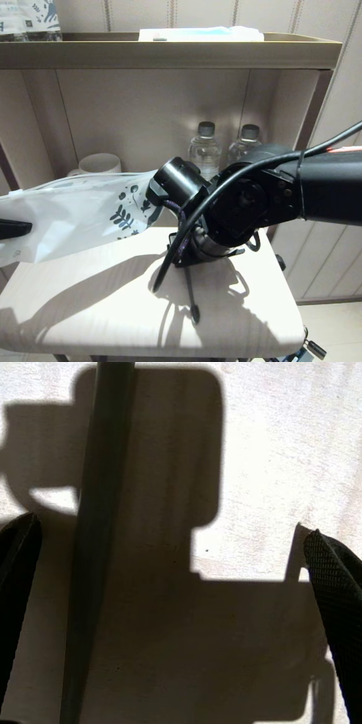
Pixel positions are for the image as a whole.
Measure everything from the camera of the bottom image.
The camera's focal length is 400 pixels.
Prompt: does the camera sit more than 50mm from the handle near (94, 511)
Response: Yep

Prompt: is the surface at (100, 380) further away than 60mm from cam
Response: Yep

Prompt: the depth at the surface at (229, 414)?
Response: 115mm

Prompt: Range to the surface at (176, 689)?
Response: 131mm

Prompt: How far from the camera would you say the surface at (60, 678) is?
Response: 125mm

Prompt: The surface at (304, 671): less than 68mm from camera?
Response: Nope

